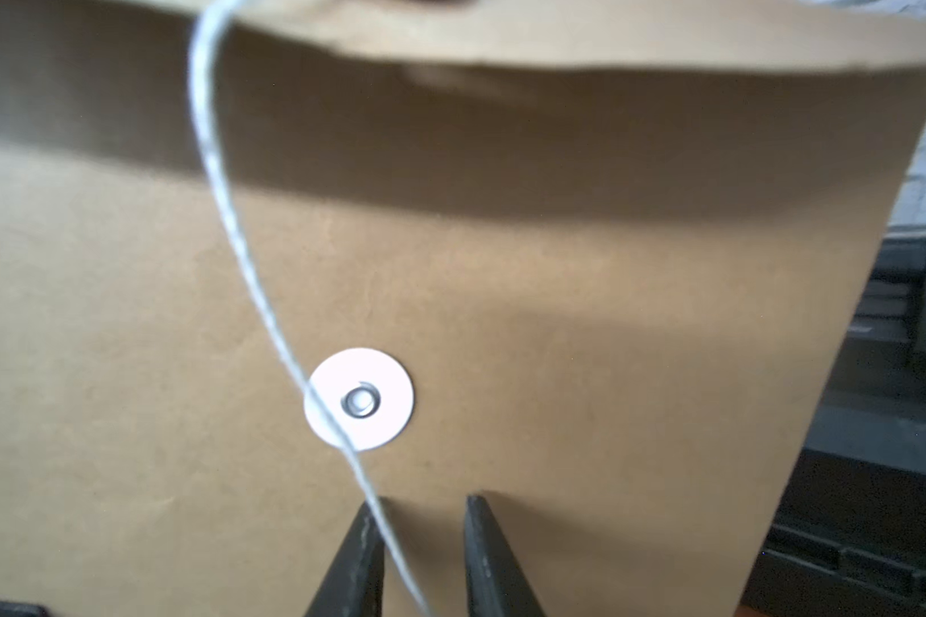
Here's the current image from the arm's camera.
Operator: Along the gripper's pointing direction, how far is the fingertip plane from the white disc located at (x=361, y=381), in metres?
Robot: 0.008 m.
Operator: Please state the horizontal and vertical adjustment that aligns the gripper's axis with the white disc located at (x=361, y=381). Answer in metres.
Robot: Left: 0.016 m, then up: 0.034 m.
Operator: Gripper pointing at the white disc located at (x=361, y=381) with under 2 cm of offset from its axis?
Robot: Nope.
